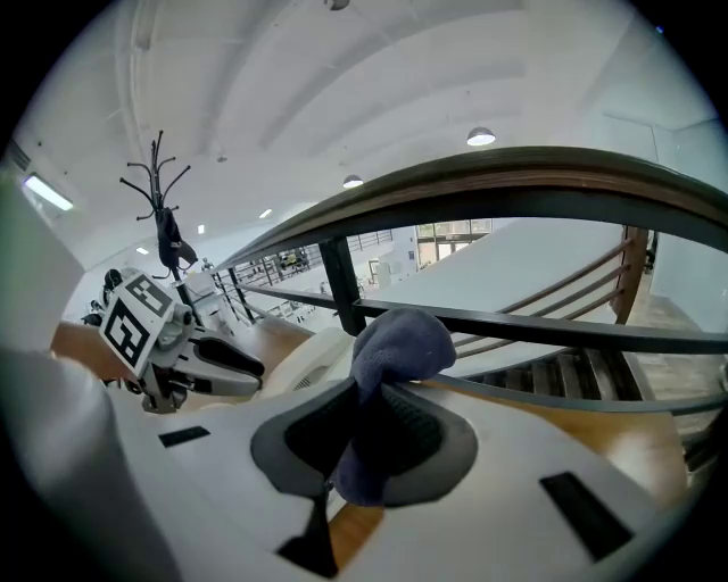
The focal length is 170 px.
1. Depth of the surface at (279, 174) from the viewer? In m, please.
3.908
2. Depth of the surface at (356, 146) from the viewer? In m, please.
4.105
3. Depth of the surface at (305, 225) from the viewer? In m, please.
0.337
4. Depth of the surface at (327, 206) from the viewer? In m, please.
0.274
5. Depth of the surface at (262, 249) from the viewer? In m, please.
0.548
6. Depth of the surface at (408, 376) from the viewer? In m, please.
0.099
